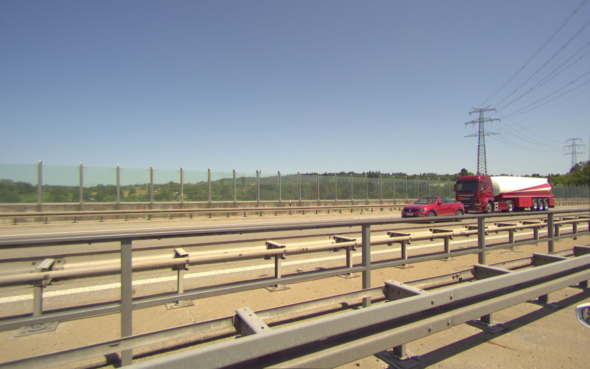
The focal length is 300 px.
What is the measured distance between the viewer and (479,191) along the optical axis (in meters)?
27.4

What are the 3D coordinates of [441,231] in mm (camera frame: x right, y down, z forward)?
(2931, 862, 6135)

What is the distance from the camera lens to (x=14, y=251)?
8117 millimetres

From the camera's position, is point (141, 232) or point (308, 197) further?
point (308, 197)

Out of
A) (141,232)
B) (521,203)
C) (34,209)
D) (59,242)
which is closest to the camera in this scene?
(59,242)

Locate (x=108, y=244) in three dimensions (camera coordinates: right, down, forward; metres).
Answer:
(-5.85, 1.71, 9.37)

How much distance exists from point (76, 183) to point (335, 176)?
20.2 metres

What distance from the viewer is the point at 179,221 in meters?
17.9

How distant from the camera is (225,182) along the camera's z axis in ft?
184

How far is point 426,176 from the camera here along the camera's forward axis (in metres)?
36.5

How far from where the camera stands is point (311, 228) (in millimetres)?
13386

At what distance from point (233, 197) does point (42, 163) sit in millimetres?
11933

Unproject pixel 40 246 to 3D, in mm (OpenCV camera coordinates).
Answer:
(-7727, 1714, 9102)

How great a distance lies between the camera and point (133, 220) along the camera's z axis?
61.6ft

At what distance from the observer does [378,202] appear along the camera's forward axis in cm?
3025

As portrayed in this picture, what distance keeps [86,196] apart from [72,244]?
1201cm

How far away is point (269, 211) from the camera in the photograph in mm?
25380

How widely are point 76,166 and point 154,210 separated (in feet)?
17.3

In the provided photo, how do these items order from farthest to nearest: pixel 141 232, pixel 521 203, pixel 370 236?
pixel 521 203 > pixel 141 232 > pixel 370 236

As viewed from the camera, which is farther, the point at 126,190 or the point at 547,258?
the point at 126,190

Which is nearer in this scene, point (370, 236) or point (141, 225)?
point (370, 236)

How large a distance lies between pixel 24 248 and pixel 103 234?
10.5ft

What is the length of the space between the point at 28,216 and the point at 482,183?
1402 inches
